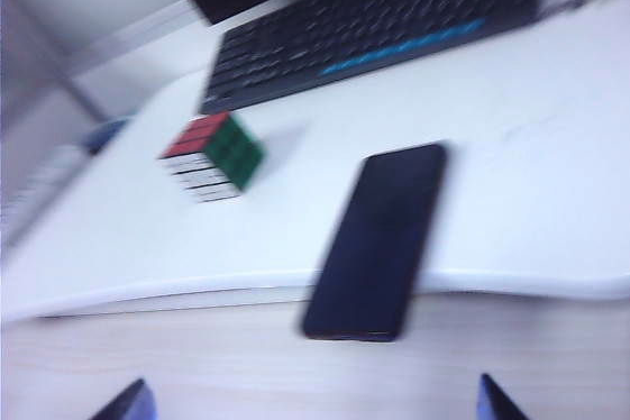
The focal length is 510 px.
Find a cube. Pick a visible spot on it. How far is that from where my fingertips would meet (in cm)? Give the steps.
Where the fingertips would meet: pixel (318, 383), depth ≈ 9.6 cm
Cube: pixel (215, 155), depth ≈ 44.8 cm
Ahead = object depth − fingertip depth = 44.8 − 9.6 = 35.2 cm
Right of the fingertips ≈ -12.3 cm
Down from the fingertips ≈ -6.3 cm
Distance = √(ahead² + right² + down²) = √(35.2² + (-12.3)² + (-6.3)²) = 37.8 cm
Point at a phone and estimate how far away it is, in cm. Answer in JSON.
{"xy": [376, 240], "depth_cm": 32.0}
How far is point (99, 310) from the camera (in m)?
0.523
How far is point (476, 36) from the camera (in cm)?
46.2
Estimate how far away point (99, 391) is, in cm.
45.6
